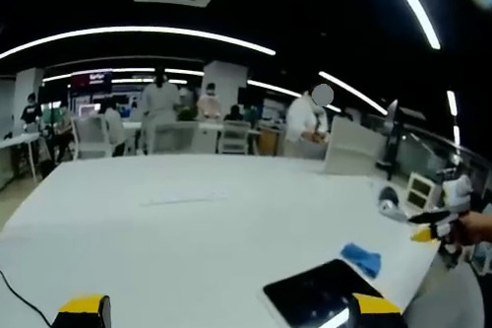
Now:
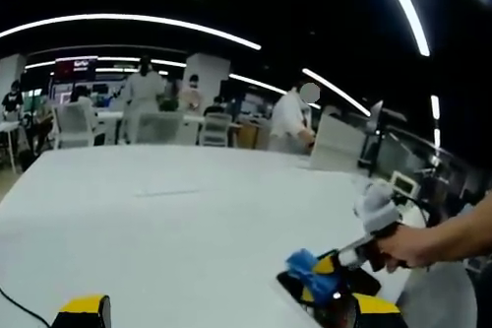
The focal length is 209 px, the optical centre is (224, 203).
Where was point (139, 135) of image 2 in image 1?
[155, 145]
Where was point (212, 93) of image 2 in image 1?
[230, 100]
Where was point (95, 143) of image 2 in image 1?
[115, 153]
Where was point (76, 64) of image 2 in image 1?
[91, 77]
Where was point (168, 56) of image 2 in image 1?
[185, 65]
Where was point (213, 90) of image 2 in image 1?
[231, 97]
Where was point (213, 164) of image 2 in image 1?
[224, 172]
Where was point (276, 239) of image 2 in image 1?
[277, 247]
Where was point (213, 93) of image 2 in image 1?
[231, 100]
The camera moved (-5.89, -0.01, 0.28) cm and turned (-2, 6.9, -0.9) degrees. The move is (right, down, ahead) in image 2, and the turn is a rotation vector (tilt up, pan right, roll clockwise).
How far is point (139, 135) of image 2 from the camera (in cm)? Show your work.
In image 1: (155, 145)
Lens distortion: too large to triangulate
Depth by eye ≈ 161.6 cm
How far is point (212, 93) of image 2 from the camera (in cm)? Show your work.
In image 1: (230, 100)
Lens distortion: too large to triangulate
Depth by eye ≈ 559.1 cm
